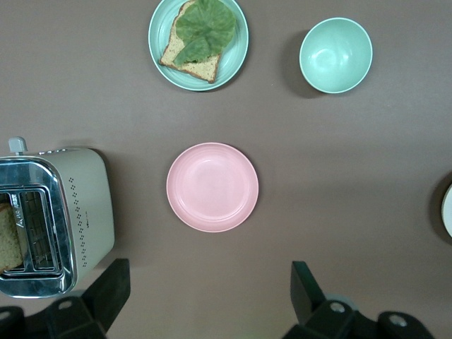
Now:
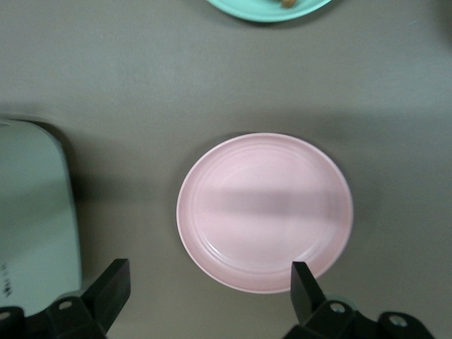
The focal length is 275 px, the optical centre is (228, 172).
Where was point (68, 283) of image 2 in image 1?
[109, 235]
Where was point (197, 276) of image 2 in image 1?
[181, 229]
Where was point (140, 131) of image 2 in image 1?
[144, 148]
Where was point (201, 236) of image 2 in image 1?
[181, 202]
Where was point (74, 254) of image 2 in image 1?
[111, 219]
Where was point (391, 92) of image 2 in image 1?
[269, 117]
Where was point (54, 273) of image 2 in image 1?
[104, 225]
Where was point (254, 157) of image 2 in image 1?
[205, 156]
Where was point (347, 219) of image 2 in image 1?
[257, 184]
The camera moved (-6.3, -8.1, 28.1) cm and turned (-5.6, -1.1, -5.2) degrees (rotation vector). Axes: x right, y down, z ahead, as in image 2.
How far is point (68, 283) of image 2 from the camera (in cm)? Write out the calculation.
Match in image 1: (109, 235)
Lens distortion: small
With the camera's turn undone = (109, 235) rotated by (5.6, 1.1, 5.2) degrees = (113, 196)
Parallax in y = 196 − 283 = -87 px
Pixels from centre = 196 − 172 = 24 px
Depth = (focal length × move down − pixels from centre × move ahead) / parallax = (275 × (-8.1) − 24 × 28.1) / (-87) = (-2227.5 − 674.4) / (-87) = -2901.9 / (-87) = 33.4 cm
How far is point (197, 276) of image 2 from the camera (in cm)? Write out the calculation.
Match in image 1: (181, 229)
Lens distortion: small
With the camera's turn undone = (181, 229) rotated by (5.6, 1.1, 5.2) degrees = (183, 197)
Parallax in y = 197 − 276 = -79 px
Pixels from centre = 197 − 172 = 25 px
Depth = (focal length × move down − pixels from centre × move ahead) / parallax = (275 × (-8.1) − 25 × 28.1) / (-79) = (-2227.5 − 702.5) / (-79) = -2930 / (-79) = 37.1 cm
